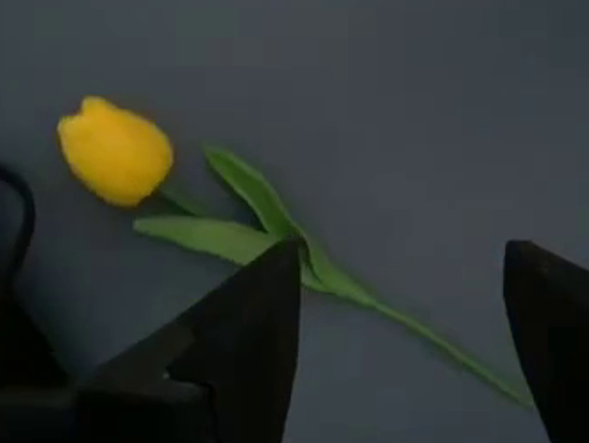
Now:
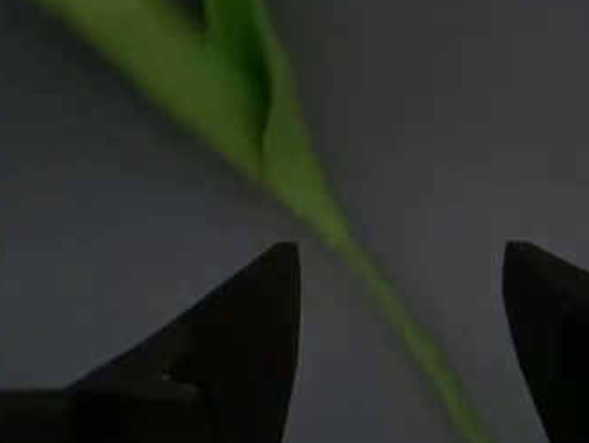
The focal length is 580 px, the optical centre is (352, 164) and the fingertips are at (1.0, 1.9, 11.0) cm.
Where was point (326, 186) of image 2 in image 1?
[352, 279]
